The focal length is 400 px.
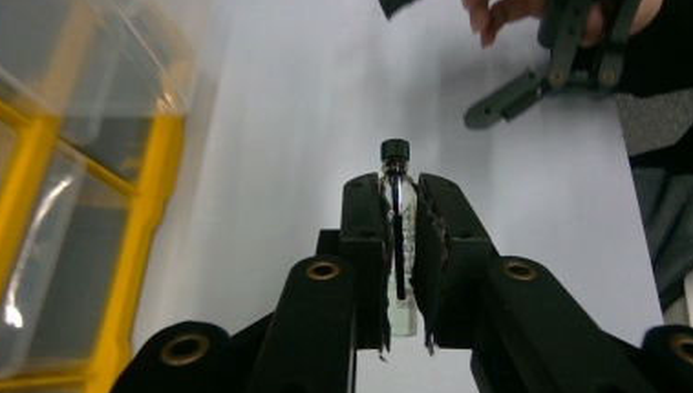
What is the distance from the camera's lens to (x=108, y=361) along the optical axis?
253mm

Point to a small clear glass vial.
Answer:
(395, 183)

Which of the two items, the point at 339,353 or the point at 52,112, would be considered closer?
the point at 339,353

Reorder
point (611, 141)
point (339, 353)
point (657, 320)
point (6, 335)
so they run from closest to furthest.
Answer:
point (339, 353), point (6, 335), point (657, 320), point (611, 141)

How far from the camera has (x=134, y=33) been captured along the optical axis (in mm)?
275

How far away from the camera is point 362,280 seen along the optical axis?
79 mm

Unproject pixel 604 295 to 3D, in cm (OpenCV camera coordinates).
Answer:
(17.6, 6.7, 26.3)

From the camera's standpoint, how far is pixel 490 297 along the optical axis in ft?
0.224

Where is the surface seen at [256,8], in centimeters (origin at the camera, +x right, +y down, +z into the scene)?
(-8.6, -18.2, 38.4)

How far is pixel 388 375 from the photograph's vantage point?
10.11 inches

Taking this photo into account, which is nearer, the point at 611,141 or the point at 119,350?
the point at 119,350

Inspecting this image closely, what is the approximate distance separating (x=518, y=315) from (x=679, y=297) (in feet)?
1.109

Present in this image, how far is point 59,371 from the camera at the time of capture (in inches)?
8.92

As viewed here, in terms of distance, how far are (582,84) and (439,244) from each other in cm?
16.4

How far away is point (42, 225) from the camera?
0.672 ft

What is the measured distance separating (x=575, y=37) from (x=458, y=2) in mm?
206

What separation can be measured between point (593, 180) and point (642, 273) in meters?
0.073

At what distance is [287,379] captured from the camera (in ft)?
0.165
